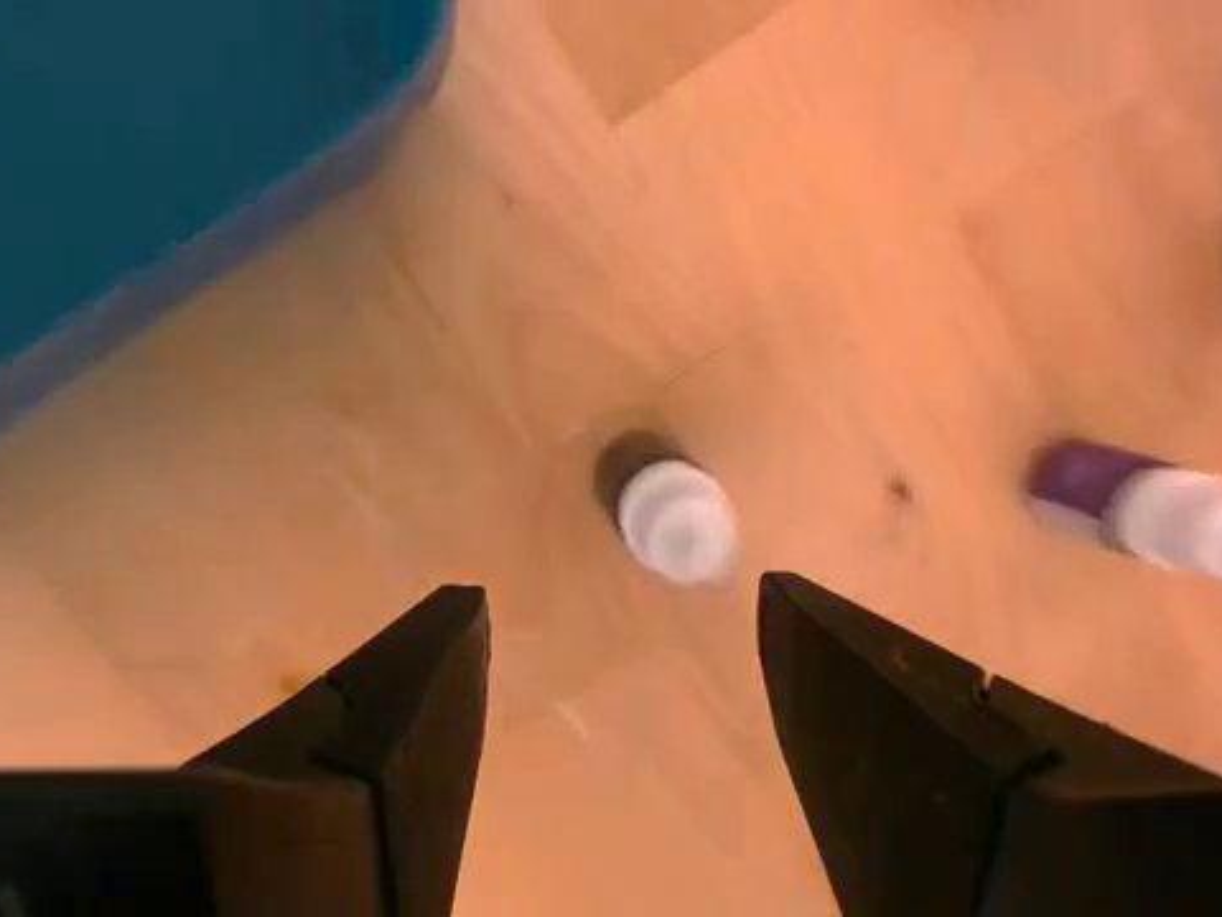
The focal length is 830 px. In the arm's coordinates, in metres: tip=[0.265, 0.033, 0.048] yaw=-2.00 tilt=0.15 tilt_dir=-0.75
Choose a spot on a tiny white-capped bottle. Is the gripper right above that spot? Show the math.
Tiny white-capped bottle: at (1162, 510)
Spot straight below the gripper: (585, 495)
Gap right in the image ≈ 0.096 m
Gap up in the image ≈ 0.003 m
Image right, in the arm's axes = (cos(yaw), sin(yaw)) = (cos(-2.00), sin(-2.00)) = (-0.416, -0.909)
Image up, in the arm's axes = (-sin(yaw), cos(yaw)) = (0.909, -0.416)
Move = gap right × image right + gap up × image up = 0.096 × (-0.416, -0.909) + 0.003 × (0.909, -0.416) = (-0.037, -0.089) m
Goal = tip + move = (0.265, 0.033) + (-0.037, -0.089) = (0.228, -0.056) m
Length of the move = √((-0.037)² + (-0.089)²) = 0.096 m
Lined up (within 0.02 m)? 0.096 ≥ 0.02, so no
